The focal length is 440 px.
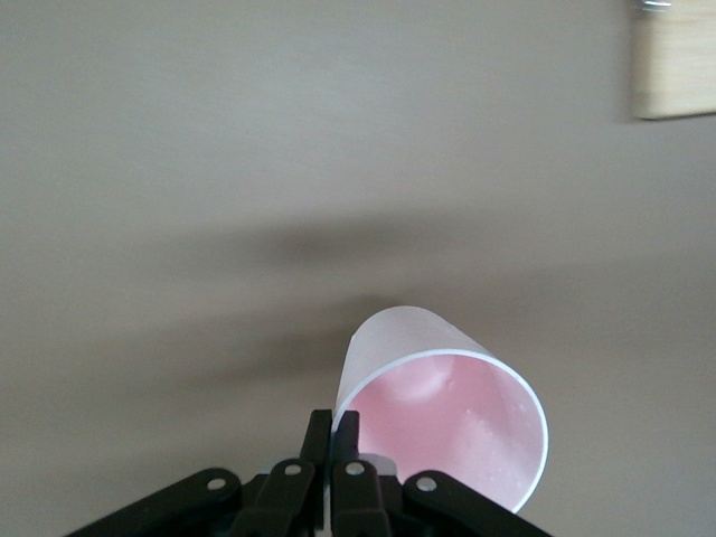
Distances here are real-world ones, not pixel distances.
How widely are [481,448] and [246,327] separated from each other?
17.5 cm

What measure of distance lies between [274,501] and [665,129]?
335mm

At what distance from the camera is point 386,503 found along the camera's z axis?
109 millimetres

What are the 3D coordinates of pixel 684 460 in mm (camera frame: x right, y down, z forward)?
(268, 156, 358)

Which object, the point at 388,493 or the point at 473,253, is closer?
the point at 388,493

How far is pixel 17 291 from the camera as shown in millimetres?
270

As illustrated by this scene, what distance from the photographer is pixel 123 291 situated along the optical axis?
10.90 inches

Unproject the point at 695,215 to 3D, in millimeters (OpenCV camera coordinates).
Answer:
(241, -42, 310)

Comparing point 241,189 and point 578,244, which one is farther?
point 578,244

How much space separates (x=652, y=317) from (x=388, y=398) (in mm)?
227

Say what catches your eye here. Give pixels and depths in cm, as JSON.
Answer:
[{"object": "cup", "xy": [448, 414], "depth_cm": 20.9}]

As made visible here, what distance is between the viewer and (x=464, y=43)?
26.7 cm

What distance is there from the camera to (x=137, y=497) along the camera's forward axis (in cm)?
31.1

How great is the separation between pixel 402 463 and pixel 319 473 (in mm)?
77

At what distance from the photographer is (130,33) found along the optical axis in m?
0.245

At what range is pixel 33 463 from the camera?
296 millimetres

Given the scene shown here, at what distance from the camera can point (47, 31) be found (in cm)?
24.1

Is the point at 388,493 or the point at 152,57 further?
the point at 152,57
